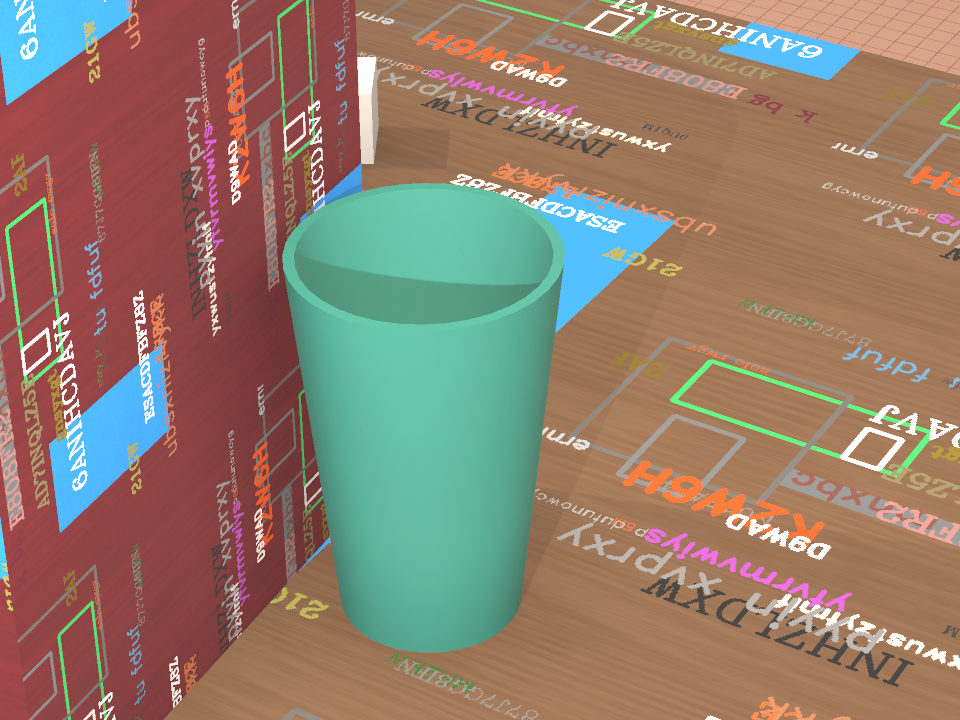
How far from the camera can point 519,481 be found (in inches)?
26.49

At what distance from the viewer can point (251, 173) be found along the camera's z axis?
0.642 meters

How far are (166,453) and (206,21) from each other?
0.110m

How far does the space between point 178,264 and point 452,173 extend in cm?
30.5

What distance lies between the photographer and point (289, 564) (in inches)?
28.29

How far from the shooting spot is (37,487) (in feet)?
1.929

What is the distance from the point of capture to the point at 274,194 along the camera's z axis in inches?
25.80

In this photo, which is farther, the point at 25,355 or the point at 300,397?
the point at 300,397

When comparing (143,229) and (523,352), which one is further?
(523,352)

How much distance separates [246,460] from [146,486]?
0.050 metres

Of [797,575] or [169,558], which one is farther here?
[797,575]

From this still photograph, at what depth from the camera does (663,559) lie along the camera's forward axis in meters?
0.730

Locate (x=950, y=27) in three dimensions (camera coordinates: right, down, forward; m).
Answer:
(0.449, -0.317, 2.433)

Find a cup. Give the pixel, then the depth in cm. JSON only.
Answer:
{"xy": [426, 400], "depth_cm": 63.9}

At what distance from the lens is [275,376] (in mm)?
682

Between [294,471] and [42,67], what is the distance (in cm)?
19.0

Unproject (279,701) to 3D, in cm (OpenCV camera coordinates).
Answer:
(-5.3, 9.1, 68.0)

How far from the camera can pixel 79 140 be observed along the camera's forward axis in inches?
22.32
